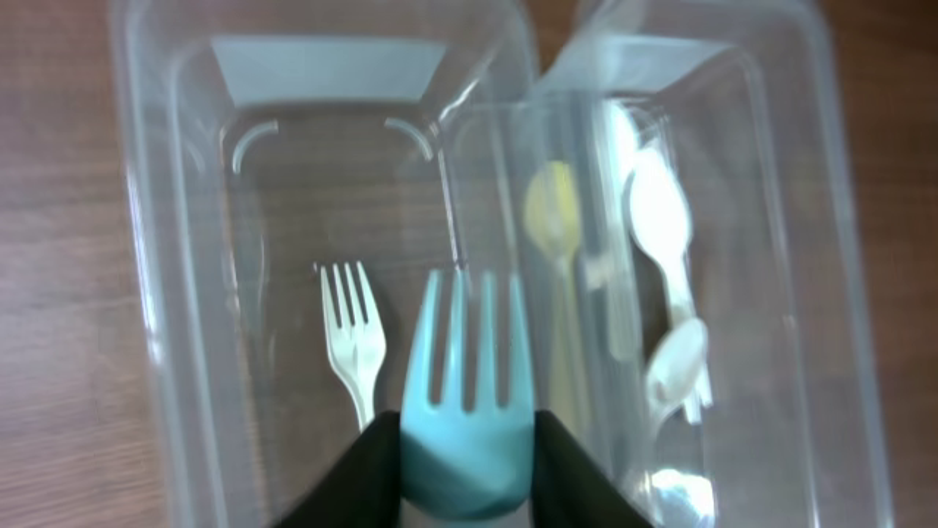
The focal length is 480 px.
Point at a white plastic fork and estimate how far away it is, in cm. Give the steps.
Position in the image: (356, 345)
Edge pixels: (329, 349), (384, 342)
Size in pixels = √((384 - 329)² + (349 - 342)²) = 55 px
True size ≈ 2.8 cm
Distance = focal length × true size / size in pixels = 480 × 2.8 / 55 = 24.4 cm
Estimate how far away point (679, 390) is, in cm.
29.4
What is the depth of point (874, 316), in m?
0.370
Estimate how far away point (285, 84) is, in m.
0.210
